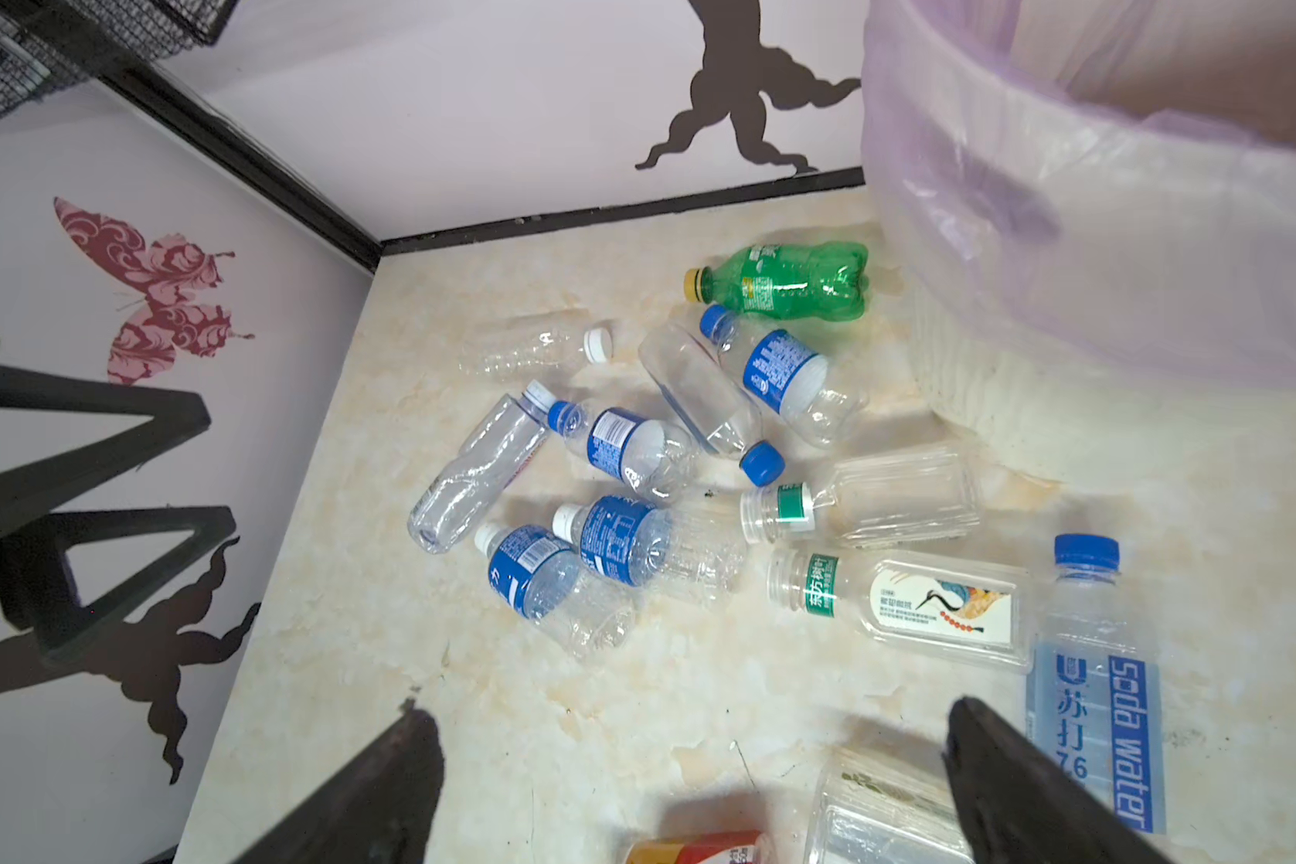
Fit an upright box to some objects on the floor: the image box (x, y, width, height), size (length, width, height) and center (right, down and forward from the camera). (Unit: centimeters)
clear plastic bottle: [639, 321, 146, 164]; [15.7, 5.0, 5.6]; [5.7, -1.7, 44.2] cm
green plastic bottle: [685, 242, 183, 79]; [15.7, 5.2, 6.1]; [11.0, -11.2, 45.0] cm
soda water bottle: [530, 382, 169, 121]; [17.5, 5.8, 5.8]; [-3.3, 0.5, 47.7] cm
clear plastic bottle: [407, 393, 141, 161]; [16.3, 4.6, 5.1]; [-15.4, 4.3, 52.5] cm
clear plastic bottle: [461, 310, 153, 73]; [20.0, 7.1, 3.0]; [-12.4, -9.4, 57.7] cm

